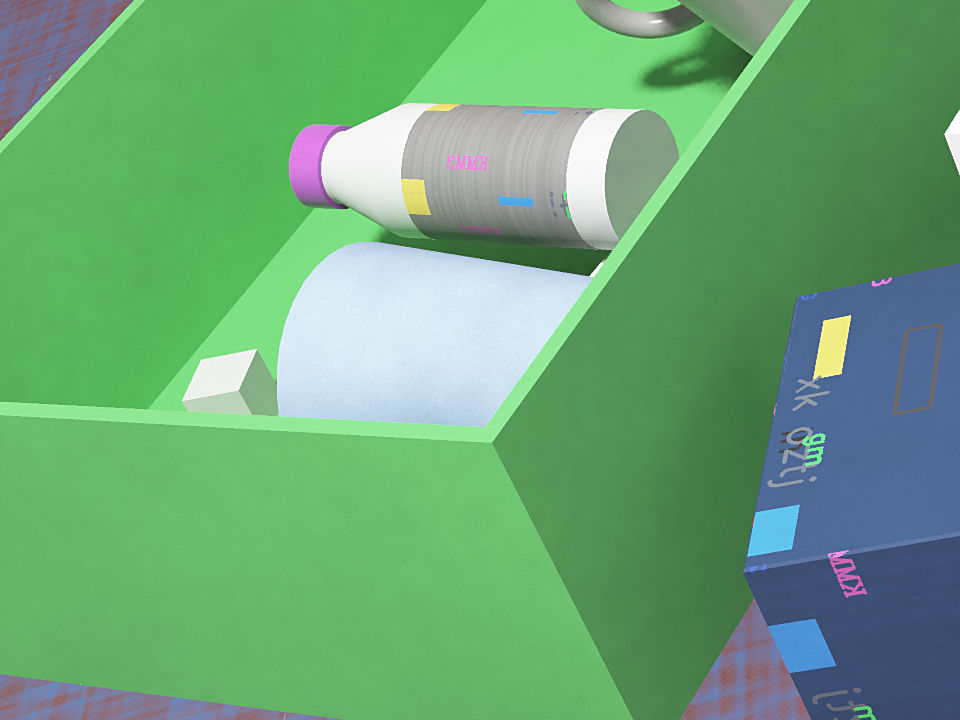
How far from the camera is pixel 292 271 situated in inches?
44.90

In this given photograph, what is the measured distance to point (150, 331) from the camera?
110.3 cm

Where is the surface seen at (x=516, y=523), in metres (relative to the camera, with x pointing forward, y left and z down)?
(0.803, -0.010, 0.044)

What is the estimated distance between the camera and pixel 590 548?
2.690 ft

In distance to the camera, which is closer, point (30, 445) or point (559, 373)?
point (559, 373)

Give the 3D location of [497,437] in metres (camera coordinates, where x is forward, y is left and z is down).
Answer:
(0.786, -0.005, 0.020)

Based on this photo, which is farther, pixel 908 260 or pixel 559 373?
pixel 908 260

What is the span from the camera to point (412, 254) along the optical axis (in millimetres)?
950

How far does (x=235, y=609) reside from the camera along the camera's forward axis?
906 millimetres

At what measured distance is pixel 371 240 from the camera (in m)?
1.14

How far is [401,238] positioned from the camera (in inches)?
44.38

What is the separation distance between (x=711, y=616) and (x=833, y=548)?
104 millimetres

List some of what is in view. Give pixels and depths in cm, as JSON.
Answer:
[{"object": "bottle", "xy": [490, 171], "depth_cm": 100.5}]

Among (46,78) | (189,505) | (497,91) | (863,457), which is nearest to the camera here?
(863,457)

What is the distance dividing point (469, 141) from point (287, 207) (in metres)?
0.16

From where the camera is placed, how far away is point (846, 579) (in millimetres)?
772

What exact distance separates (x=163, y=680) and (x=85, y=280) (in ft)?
0.59

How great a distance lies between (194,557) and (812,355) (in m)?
0.20
